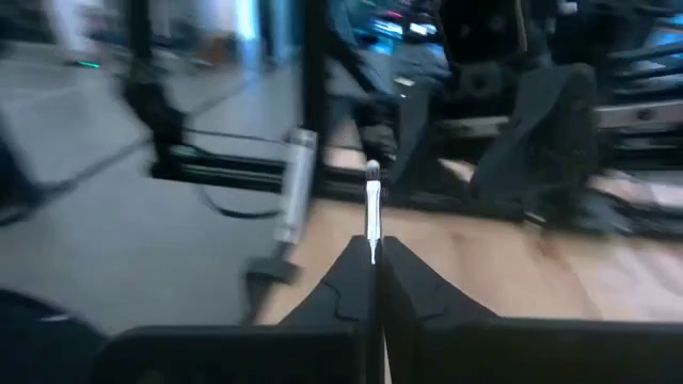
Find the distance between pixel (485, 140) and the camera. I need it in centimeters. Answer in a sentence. Measured from the camera, pixel (485, 140) is 20.8 cm away.
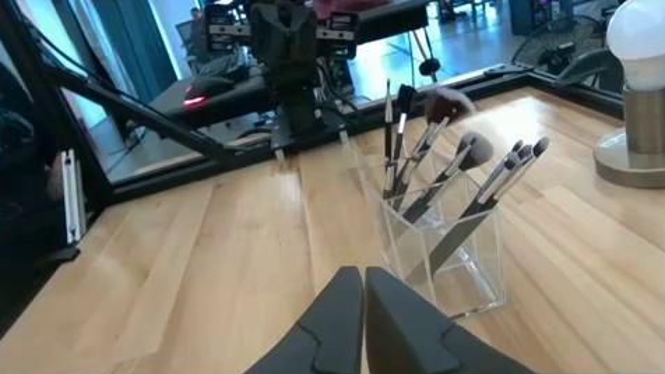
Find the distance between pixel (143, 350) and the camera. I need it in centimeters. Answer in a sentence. Measured from the camera, pixel (143, 350) is 37.3 cm away.
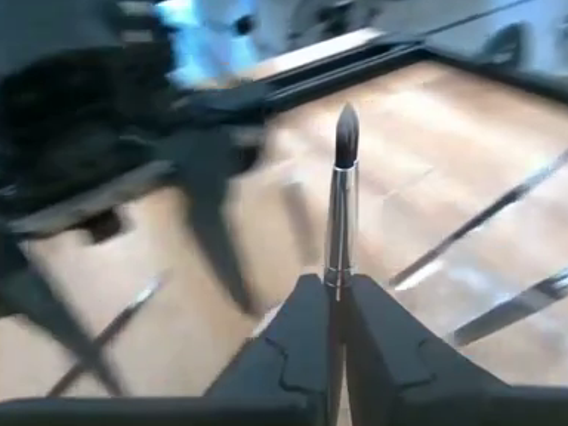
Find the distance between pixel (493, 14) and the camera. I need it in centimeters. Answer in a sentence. Measured from the camera, pixel (493, 14) is 329.2 cm away.
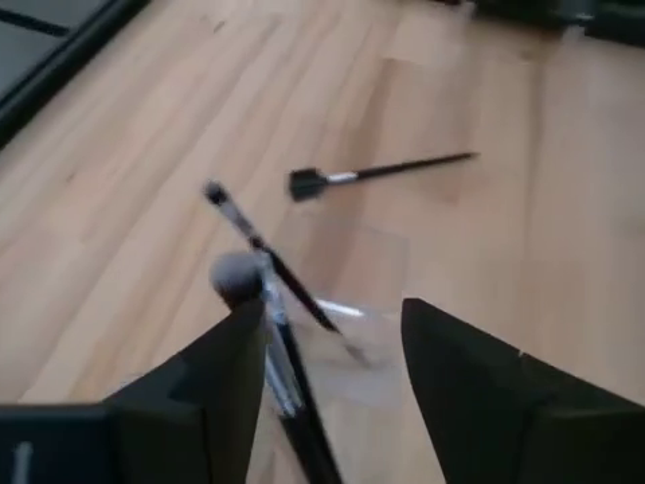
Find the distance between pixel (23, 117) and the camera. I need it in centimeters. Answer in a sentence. Measured from the camera, pixel (23, 117) is 32.7 cm away.
